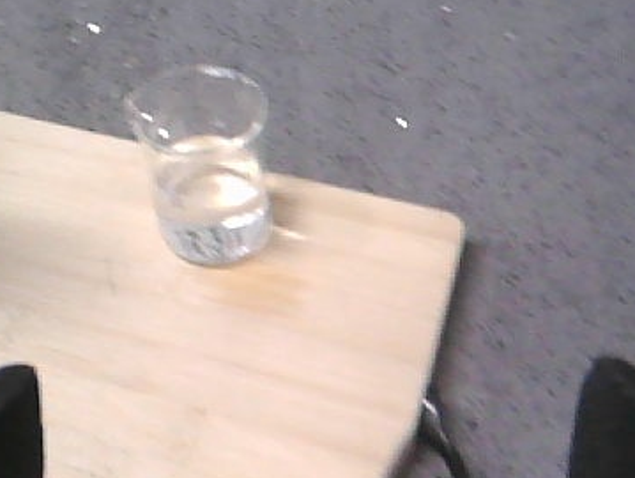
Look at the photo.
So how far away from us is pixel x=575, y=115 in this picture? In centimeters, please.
42.7 cm.
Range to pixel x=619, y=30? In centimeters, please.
48.1 cm.
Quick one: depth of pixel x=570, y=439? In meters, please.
0.106 m.
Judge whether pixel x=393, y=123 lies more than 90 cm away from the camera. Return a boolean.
False
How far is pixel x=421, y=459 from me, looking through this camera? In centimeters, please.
29.3 cm.
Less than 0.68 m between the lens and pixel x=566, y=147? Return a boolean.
True
